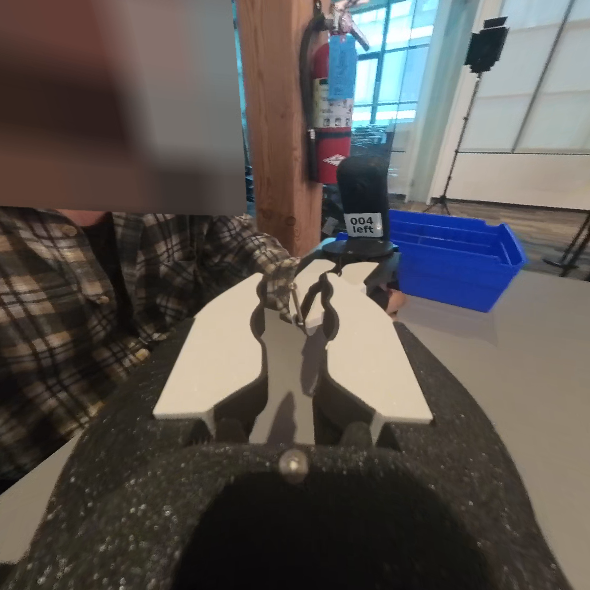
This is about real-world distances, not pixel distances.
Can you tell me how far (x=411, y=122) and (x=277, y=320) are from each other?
15.776ft

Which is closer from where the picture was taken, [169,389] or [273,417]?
[169,389]

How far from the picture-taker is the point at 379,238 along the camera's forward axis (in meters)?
0.269

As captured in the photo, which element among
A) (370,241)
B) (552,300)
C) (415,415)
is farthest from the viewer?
(552,300)

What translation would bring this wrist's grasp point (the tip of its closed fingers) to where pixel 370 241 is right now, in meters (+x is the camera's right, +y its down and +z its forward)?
(0.081, -0.048, 0.122)

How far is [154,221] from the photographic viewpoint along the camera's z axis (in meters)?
0.342

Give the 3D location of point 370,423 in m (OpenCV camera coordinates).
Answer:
(0.019, 0.033, 0.063)

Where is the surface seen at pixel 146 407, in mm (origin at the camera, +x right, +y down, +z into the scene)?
(-38, 29, 63)

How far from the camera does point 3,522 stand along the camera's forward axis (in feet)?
0.638

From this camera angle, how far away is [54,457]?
234 mm

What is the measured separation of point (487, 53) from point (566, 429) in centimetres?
345.1

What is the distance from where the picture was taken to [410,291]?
0.461 meters

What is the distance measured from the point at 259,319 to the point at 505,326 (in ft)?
1.477

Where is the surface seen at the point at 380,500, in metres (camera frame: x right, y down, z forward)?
(0.015, 0.037, 0.045)

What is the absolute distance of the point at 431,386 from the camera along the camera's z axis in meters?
0.070

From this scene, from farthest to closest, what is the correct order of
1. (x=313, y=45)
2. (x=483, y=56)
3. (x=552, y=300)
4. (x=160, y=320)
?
(x=483, y=56), (x=313, y=45), (x=552, y=300), (x=160, y=320)

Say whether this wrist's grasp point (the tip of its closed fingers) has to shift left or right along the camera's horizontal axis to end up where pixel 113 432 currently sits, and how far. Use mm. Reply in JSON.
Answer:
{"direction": "left", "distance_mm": 42}

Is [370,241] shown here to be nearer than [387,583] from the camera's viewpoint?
No

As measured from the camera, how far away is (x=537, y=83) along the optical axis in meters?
3.297

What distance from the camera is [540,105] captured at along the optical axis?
3.366 m

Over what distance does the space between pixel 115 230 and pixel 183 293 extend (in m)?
0.151

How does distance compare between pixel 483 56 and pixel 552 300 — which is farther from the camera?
pixel 483 56

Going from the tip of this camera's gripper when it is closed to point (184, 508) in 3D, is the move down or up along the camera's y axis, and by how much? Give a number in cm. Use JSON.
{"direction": "down", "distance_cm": 4.7}

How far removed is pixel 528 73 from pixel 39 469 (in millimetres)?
5496

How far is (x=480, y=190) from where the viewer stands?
4037 mm

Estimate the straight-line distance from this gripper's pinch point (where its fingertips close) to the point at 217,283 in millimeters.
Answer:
393
